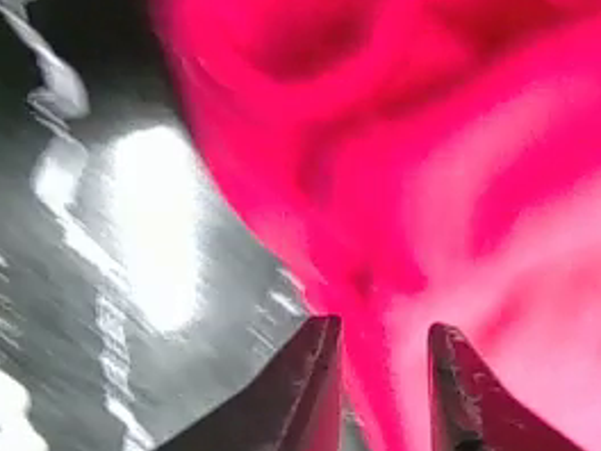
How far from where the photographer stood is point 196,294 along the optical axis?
20.7 cm

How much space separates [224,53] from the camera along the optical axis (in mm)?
161

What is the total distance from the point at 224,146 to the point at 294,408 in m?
0.086

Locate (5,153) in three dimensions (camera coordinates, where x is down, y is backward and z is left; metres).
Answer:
(-0.014, -0.177, 0.056)

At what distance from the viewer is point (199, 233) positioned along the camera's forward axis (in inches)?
7.85

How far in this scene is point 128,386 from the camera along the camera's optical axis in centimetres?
21.1

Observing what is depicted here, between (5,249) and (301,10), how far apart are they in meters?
0.077

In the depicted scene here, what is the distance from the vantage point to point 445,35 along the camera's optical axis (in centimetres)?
17.8

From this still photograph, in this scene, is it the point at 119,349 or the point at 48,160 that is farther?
the point at 119,349

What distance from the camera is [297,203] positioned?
0.171 metres

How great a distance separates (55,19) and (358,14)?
56 millimetres

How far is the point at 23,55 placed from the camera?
0.170m

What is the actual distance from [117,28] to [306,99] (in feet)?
0.130

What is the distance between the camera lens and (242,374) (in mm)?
222

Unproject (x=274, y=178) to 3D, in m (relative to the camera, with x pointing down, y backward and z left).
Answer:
(-0.009, -0.172, 0.005)

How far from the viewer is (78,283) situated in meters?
0.195

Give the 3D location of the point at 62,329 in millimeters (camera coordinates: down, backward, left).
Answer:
(22, -199, 51)

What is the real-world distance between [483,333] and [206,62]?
0.277 ft

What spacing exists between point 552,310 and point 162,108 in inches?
3.85
